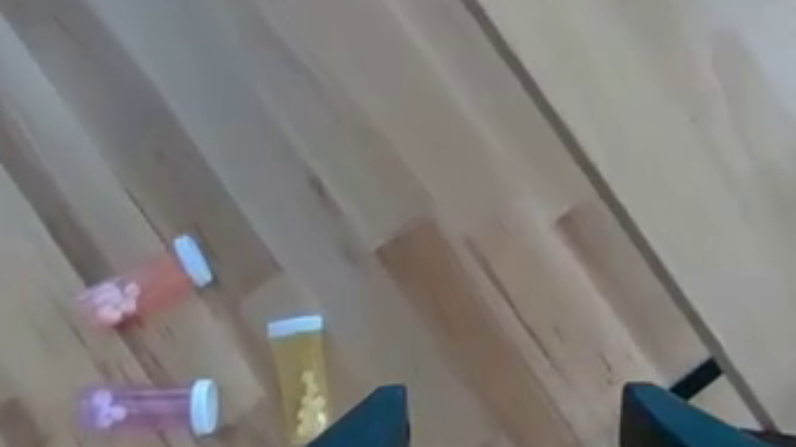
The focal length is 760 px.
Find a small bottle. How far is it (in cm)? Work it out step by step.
Location: (146, 291)
Opposite edges: (87, 322), (202, 255)
Size in pixels = sqrt((202 - 87)^2 + (322 - 255)^2) = 133 px
Actual size: about 6.8 cm
Depth = focal length * actual size / size in pixels = 760 * 6.8 / 133 = 38.9 cm
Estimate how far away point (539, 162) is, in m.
0.433
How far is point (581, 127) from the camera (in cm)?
27.9
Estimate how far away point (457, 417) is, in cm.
40.8
